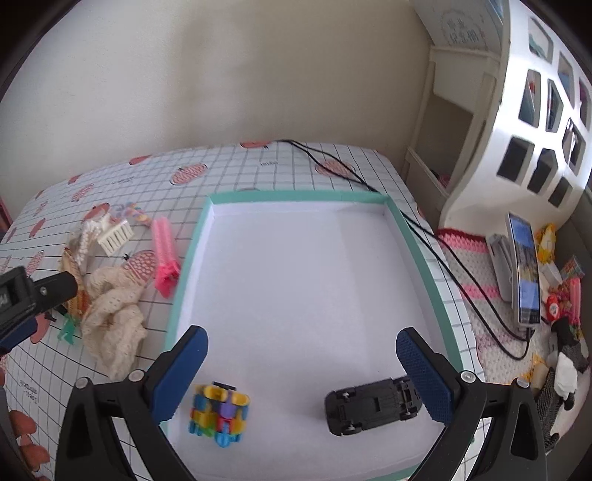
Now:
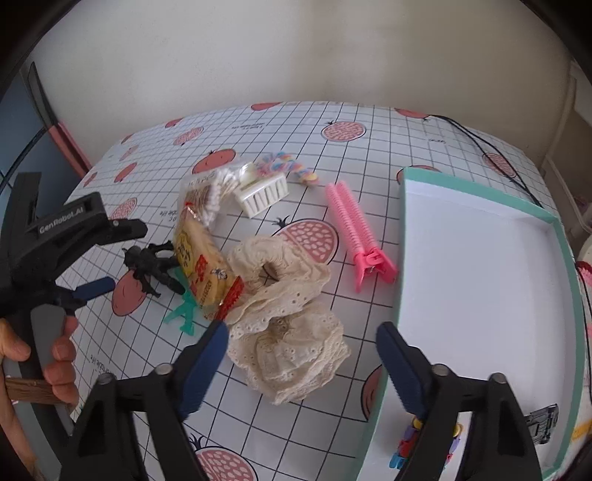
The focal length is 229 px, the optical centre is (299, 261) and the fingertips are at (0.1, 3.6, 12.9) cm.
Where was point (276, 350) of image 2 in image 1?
[105, 337]
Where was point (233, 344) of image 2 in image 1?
[86, 339]
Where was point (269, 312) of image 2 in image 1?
[98, 311]
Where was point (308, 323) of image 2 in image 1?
[119, 316]
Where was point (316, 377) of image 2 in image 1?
[126, 354]
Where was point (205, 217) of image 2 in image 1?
[78, 258]
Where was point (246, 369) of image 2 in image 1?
[97, 357]
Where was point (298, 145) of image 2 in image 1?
[151, 193]
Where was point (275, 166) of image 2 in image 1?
[124, 214]
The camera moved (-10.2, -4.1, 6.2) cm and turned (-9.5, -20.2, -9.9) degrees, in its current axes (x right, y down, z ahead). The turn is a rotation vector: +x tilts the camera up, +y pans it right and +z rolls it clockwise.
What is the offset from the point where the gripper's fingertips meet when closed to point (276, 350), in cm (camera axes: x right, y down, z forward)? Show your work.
In image 1: (105, 337)
Lens distortion: too large to triangulate
Depth ~ 13.0 cm
Right of the camera ~ -1.4 cm
Down from the camera ~ 5.4 cm
Offset = (right, down, depth) - fingertips = (-1.4, 5.4, 13.0) - (0.1, 3.6, 12.9) = (-1.5, 1.8, 0.1) cm
Would the fingertips close on that exact spot? maybe
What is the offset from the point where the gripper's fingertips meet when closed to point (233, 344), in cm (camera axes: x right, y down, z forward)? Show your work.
In image 1: (86, 339)
Lens distortion: too large to triangulate
Depth ~ 14.1 cm
Right of the camera ~ -4.4 cm
Down from the camera ~ 5.5 cm
Offset = (right, down, depth) - fingertips = (-4.4, 5.5, 14.1) - (0.1, 3.6, 12.9) = (-4.5, 1.9, 1.2) cm
Would the fingertips close on that exact spot? no
